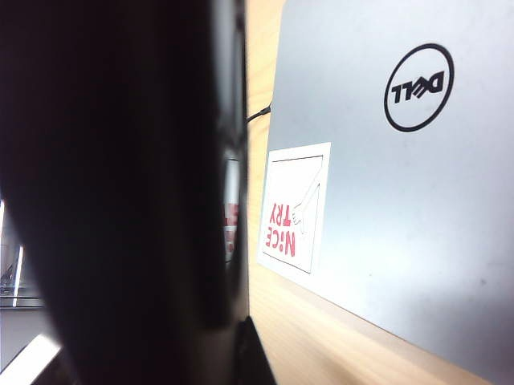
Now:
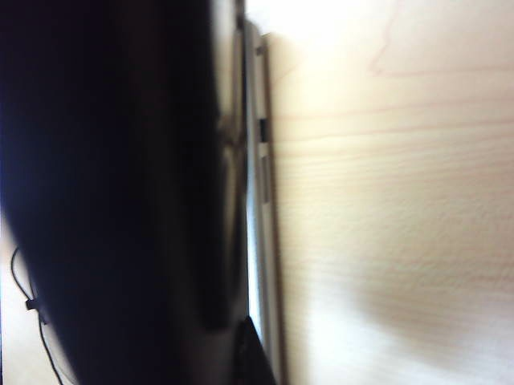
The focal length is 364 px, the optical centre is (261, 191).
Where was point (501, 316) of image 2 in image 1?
out of view
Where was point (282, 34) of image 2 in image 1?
out of view
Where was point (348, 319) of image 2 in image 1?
out of view
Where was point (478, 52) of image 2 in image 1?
out of view
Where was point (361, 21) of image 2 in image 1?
out of view
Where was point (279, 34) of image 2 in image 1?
out of view
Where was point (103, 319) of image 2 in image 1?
on the gripper
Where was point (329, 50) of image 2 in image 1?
out of view
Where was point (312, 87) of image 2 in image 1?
out of view
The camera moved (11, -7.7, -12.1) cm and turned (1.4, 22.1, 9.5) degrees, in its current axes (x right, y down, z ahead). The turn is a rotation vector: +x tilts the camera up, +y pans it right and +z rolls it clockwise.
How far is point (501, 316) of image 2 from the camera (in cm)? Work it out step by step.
Match in image 1: out of view, so can't triangulate
Estimated depth: about 13.4 cm
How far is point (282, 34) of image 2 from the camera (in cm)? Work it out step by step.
Match in image 1: out of view, so can't triangulate
Estimated depth: about 20.9 cm
